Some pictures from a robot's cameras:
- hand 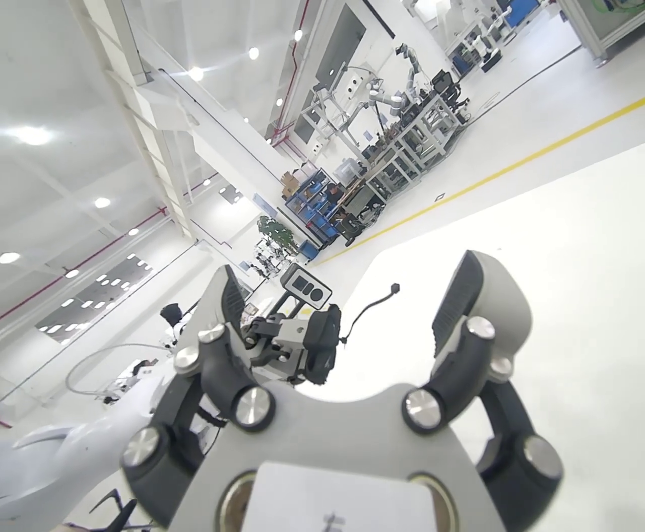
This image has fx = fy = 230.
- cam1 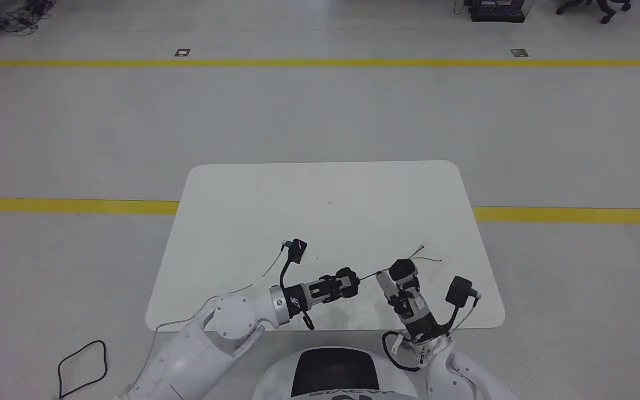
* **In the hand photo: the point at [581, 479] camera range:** 17.6 cm
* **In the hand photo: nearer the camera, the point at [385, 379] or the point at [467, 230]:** The point at [385, 379]
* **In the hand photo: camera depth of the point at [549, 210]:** 38.3 cm
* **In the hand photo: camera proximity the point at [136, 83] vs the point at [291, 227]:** The point at [136, 83]
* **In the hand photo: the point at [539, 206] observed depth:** 40.4 cm
